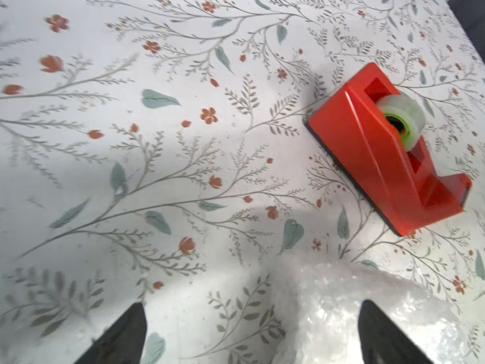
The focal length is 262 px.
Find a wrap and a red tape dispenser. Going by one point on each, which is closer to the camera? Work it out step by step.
Wrap: at (333, 337), depth ≈ 14.7 cm
Red tape dispenser: at (375, 159), depth ≈ 24.6 cm
Depths: 14.7 < 24.6
Closer to the camera: wrap
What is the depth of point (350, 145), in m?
0.254
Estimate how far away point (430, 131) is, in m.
0.370
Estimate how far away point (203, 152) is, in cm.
22.7
